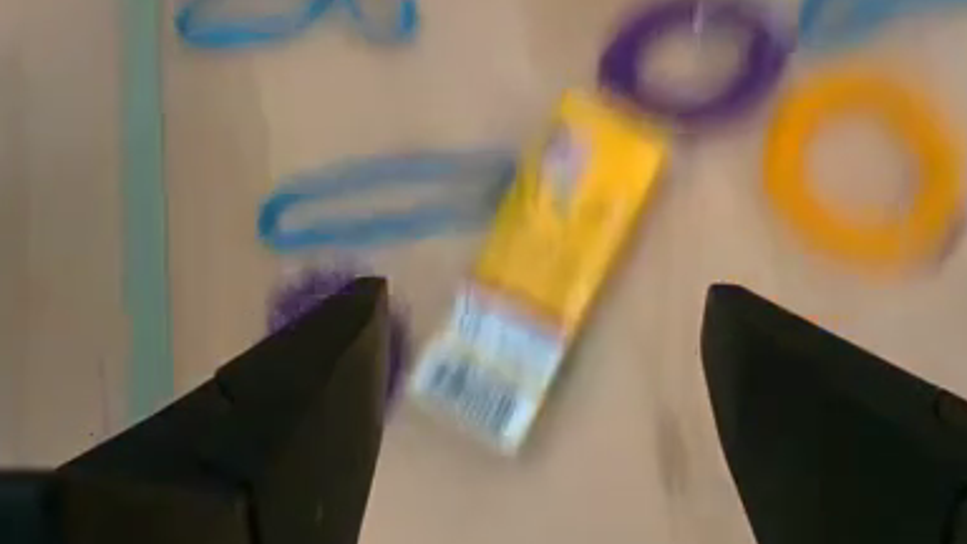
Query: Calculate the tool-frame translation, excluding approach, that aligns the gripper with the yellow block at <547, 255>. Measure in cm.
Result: The in-plane displacement from the gripper axis to the yellow block at <547, 255> amounts to 1.3 cm to the right and 4.5 cm down.
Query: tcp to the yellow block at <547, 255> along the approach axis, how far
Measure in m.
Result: I'd say 0.110 m.
